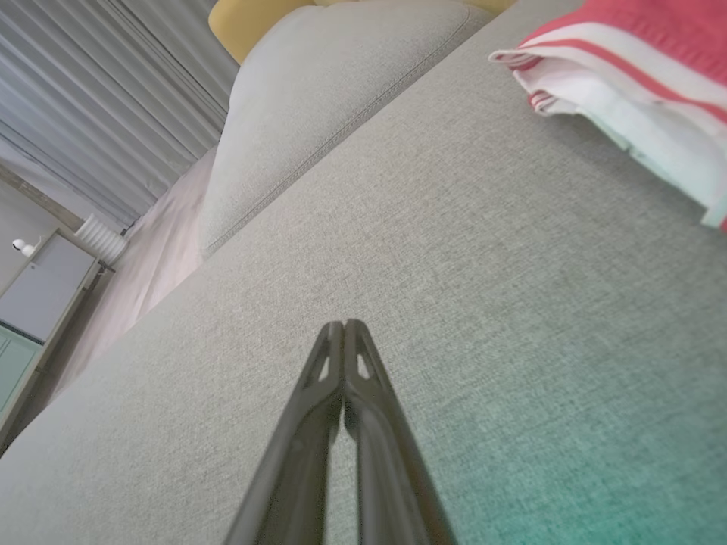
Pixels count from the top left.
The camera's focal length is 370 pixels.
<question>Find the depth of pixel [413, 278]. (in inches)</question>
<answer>Depth: 6.8 inches.</answer>
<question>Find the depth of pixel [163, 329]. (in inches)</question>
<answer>Depth: 12.5 inches.</answer>
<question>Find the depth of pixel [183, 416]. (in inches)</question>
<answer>Depth: 8.2 inches.</answer>
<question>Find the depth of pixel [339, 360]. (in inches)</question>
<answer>Depth: 3.3 inches.</answer>
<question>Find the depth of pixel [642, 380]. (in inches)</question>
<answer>Depth: 4.1 inches.</answer>
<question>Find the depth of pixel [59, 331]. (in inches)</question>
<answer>Depth: 84.1 inches.</answer>
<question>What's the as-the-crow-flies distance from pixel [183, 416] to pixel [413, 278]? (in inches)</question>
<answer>roughly 6.2 inches</answer>
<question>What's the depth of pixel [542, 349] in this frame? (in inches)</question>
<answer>The depth is 4.8 inches.</answer>
